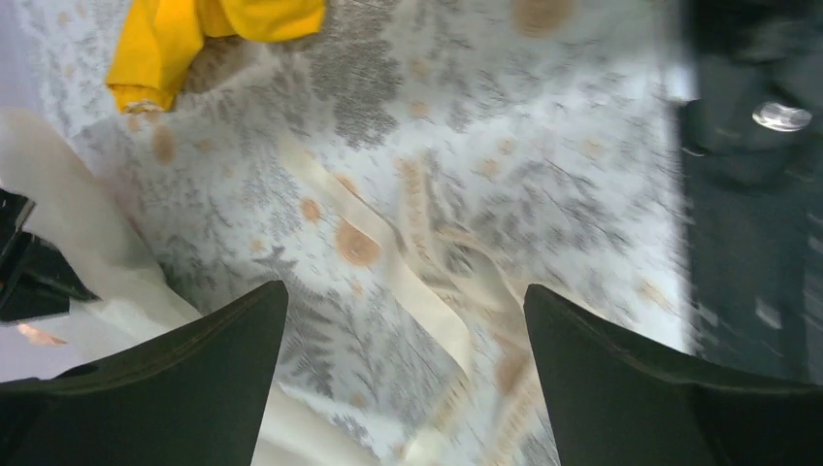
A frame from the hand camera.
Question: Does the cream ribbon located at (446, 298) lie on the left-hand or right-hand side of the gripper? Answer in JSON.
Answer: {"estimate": "right"}

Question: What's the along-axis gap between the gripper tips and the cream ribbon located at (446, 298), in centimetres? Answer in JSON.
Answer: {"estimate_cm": 9.2}

